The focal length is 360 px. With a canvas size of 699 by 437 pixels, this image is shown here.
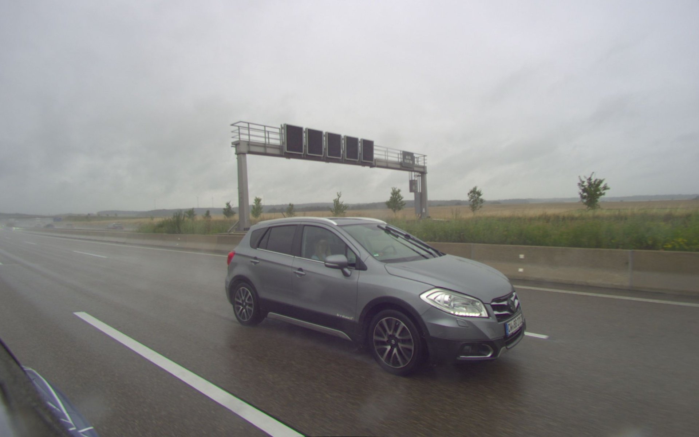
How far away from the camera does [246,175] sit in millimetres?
19407

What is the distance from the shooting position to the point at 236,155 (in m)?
19.5

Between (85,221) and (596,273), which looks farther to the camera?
(596,273)

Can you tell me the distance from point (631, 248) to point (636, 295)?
1506 millimetres

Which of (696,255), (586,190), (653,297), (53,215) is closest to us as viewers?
(53,215)

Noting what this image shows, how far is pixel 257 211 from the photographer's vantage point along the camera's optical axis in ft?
206

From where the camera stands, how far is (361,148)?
26400mm

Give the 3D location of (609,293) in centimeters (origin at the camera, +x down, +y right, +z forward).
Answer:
(163, 583, 798)

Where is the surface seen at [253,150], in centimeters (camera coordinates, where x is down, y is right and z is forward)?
(-348, -491, 1965)

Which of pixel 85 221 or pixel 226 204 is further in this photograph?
pixel 226 204

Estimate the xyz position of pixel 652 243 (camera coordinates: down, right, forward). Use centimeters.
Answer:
(59, 702, 826)

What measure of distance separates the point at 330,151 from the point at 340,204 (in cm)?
2503

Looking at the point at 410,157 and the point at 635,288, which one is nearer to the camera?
the point at 635,288

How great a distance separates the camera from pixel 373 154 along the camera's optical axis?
2733cm

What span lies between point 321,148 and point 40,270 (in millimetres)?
15251

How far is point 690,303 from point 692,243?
1970 mm

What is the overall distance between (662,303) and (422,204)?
92.3 feet

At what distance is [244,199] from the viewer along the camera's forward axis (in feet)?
62.9

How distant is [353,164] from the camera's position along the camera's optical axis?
25.7 meters

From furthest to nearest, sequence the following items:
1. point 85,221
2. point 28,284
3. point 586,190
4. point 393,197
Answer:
point 393,197, point 586,190, point 28,284, point 85,221

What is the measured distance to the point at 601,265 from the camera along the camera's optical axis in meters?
8.24

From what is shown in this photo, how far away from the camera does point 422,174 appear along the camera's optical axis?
33.9 metres

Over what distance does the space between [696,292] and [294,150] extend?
60.5 ft
